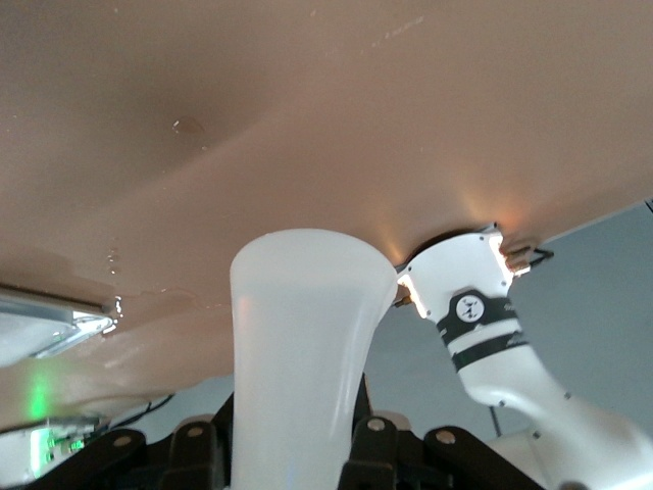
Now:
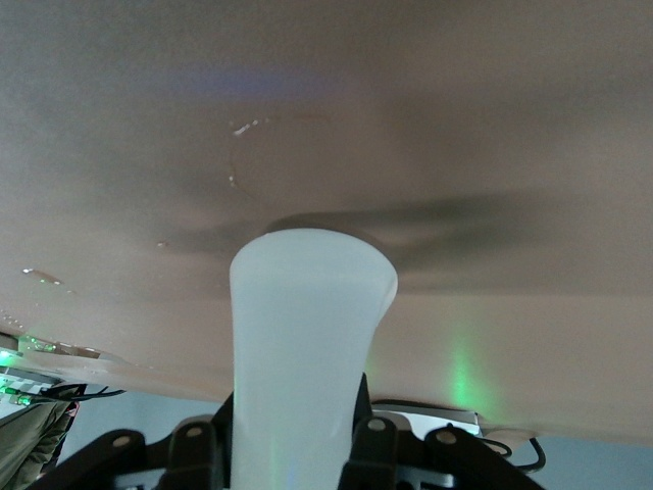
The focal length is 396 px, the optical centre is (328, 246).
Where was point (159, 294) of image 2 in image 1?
[285, 109]
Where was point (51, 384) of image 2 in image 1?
[93, 425]
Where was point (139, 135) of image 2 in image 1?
out of view
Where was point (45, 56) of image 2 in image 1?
out of view
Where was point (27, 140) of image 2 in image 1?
out of view
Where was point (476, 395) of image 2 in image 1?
[501, 179]
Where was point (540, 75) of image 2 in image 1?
out of view
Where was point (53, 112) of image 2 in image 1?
out of view
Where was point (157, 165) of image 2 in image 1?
out of view
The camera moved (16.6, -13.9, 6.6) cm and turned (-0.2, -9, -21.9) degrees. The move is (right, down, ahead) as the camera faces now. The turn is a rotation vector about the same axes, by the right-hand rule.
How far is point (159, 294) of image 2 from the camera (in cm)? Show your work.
In image 1: (285, 109)
Lens distortion: small
With the camera's turn undone = (285, 109) rotated by (0.2, 9, 21.9) degrees = (401, 112)
Disparity in x = 401 - 159 = 242 px
Pixels from centre = 401 - 328 = 73 px
Depth = (focal length * move right - pixels from centre * move ahead) / disparity = (396 * 16.6 - 73 * 6.6) / 242 = (6573.6 - 481.8) / 242 = 6091.8 / 242 = 25.2 cm
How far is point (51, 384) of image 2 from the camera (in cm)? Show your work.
In image 1: (93, 425)
Lens distortion: small
With the camera's turn undone = (93, 425) rotated by (0.2, 9, 21.9) degrees = (126, 328)
Disparity in x = 126 - 51 = 75 px
Pixels from centre = 126 - 328 = -202 px
Depth = (focal length * move right - pixels from centre * move ahead) / disparity = (396 * 16.6 - (-202) * 6.6) / 75 = (6573.6 - (-1333.2)) / 75 = 7906.8 / 75 = 105.4 cm
